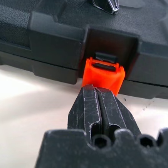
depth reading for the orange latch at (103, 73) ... 9.7 cm
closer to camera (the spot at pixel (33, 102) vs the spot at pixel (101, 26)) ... The spot at pixel (101, 26)
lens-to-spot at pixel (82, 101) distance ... 7.3 cm
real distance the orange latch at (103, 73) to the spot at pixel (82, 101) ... 3.1 cm
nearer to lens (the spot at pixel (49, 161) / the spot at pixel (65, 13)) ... The spot at pixel (49, 161)
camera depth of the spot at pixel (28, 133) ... 11.6 cm
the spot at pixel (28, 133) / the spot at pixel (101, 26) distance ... 9.4 cm
